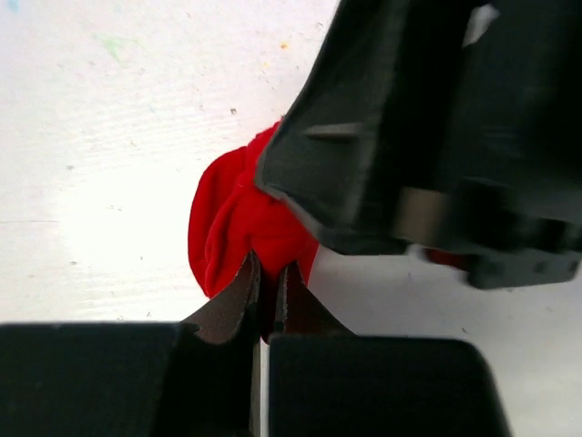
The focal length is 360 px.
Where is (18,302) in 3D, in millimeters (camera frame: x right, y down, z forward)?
(-137, 42, 177)

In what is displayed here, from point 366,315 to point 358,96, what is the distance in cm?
12.1

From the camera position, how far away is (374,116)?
0.062 m

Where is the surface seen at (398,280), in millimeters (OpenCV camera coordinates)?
(54, 31, 179)

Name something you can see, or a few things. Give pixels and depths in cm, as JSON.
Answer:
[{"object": "red sock", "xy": [232, 228], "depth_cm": 14.1}]

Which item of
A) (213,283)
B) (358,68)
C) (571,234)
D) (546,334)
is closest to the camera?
(571,234)

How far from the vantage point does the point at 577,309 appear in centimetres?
17.9

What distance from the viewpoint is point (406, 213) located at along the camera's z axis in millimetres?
61

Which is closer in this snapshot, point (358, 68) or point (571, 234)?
point (571, 234)

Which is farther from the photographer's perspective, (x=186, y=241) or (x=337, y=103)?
(x=186, y=241)

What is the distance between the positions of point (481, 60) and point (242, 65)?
155mm

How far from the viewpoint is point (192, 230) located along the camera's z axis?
0.537 feet

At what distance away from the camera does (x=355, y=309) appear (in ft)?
0.584

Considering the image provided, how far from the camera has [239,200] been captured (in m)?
0.140

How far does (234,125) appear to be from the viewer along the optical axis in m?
0.183

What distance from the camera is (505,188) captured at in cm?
4.8

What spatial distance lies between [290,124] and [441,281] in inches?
4.65

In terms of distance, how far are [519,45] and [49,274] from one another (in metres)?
0.207
